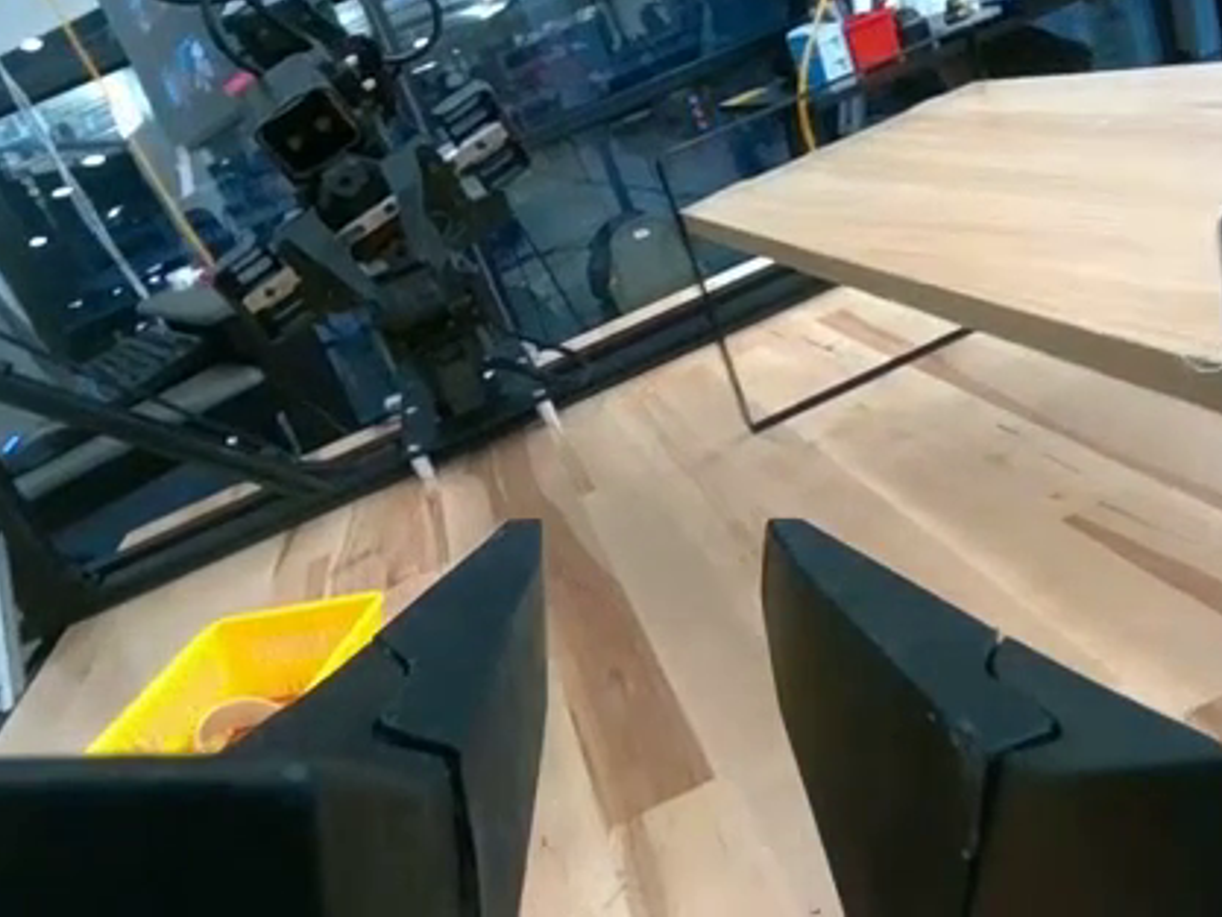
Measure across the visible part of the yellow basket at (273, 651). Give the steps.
Real size ~ 13.8 cm
Edges: (95, 742), (379, 596)
Size in pixels = sqrt((379 - 95)**2 + (742 - 596)**2) = 319 px
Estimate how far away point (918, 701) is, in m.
0.068
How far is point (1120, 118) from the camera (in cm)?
37.7
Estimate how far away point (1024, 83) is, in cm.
50.8
